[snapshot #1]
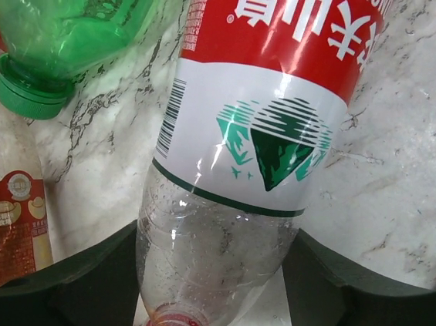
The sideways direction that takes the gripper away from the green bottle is right.
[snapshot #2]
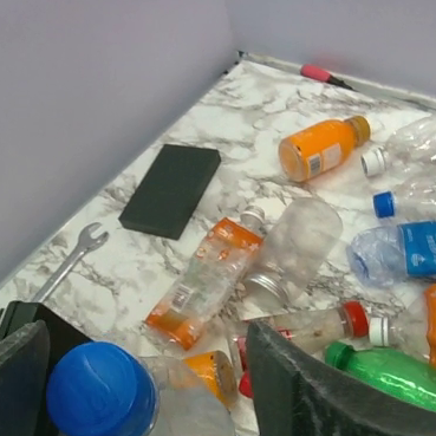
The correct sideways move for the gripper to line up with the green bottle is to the right.
